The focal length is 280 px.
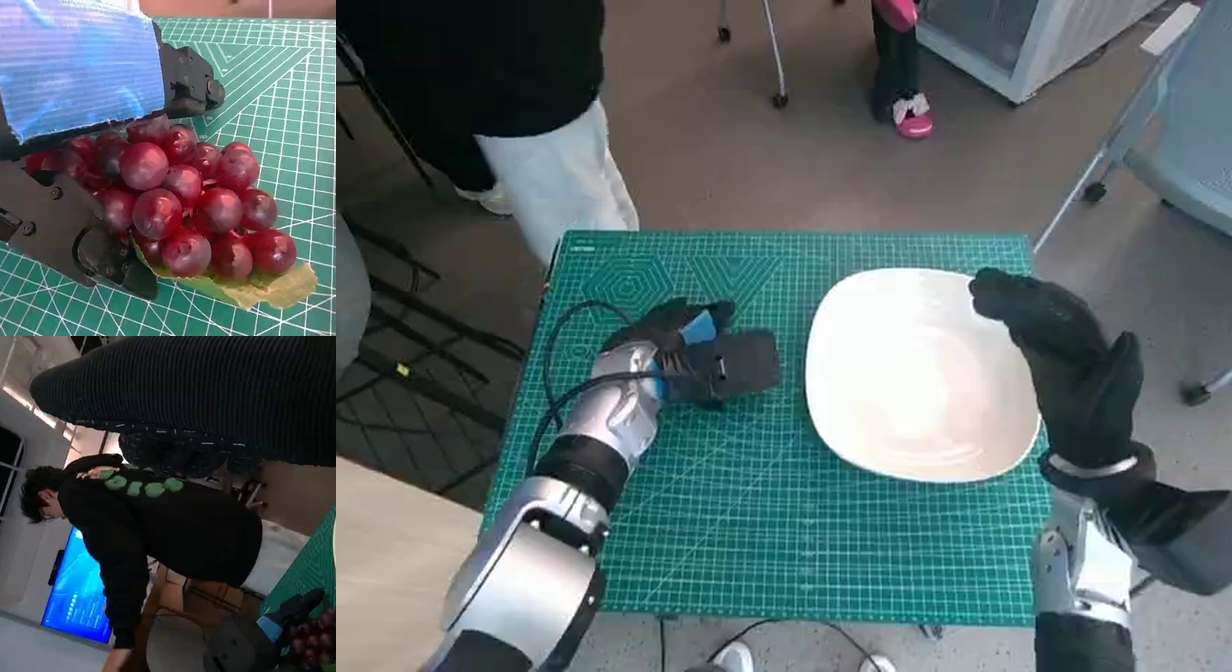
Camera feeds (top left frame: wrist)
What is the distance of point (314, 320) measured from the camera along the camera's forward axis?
0.447 ft

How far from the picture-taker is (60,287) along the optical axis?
0.173 meters

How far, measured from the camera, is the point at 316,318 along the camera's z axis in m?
0.137

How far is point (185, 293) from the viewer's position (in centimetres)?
15.7

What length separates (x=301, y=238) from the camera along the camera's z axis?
0.159 m

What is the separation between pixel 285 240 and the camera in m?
0.124
